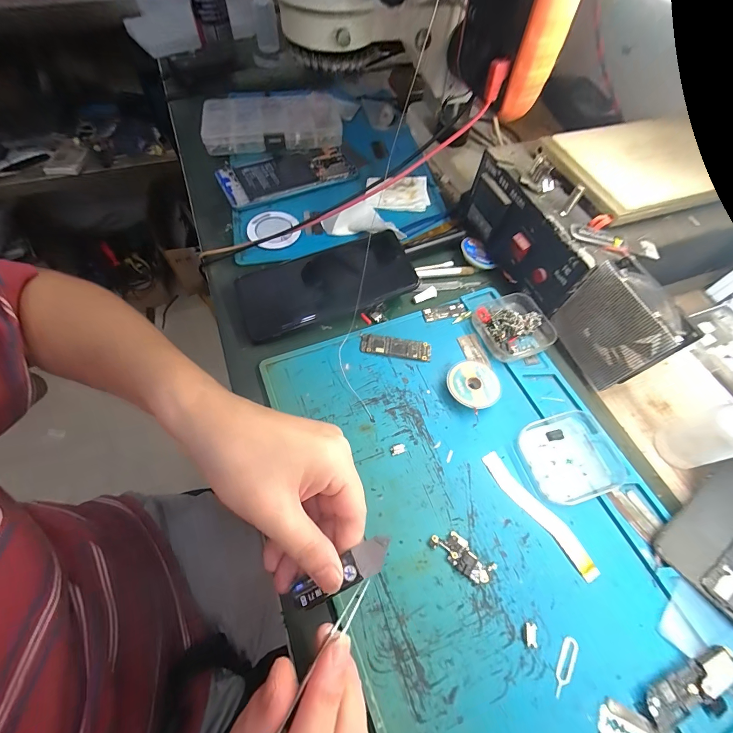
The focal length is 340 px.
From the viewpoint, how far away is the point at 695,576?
234mm

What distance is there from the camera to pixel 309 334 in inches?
12.51

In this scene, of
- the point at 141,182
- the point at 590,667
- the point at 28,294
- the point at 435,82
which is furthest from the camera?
the point at 141,182

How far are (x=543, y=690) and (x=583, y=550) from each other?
0.088 meters

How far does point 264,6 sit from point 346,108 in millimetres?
225

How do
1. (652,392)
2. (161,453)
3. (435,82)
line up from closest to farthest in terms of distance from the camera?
(652,392) → (435,82) → (161,453)

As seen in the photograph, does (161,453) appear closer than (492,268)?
No

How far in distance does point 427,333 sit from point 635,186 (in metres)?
0.225

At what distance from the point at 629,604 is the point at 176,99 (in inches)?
29.92

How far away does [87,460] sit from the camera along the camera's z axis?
3.255ft

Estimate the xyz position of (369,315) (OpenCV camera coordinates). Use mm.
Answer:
(3, -50, 336)

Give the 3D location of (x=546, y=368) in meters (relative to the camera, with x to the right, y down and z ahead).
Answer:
(0.165, 0.002, 0.315)

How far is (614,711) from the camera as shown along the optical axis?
0.667 ft

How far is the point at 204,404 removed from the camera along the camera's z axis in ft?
0.681

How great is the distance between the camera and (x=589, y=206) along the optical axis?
296 mm

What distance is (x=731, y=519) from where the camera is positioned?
0.806ft

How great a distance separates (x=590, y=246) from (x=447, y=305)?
0.411ft

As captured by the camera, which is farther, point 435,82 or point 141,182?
point 141,182

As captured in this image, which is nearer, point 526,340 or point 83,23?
point 526,340

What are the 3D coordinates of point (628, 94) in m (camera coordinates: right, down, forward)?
(0.372, -0.388, 0.490)

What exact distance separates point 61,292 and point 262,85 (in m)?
0.445

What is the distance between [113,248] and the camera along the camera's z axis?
117.1 cm

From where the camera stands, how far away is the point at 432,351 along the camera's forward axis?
32.2cm
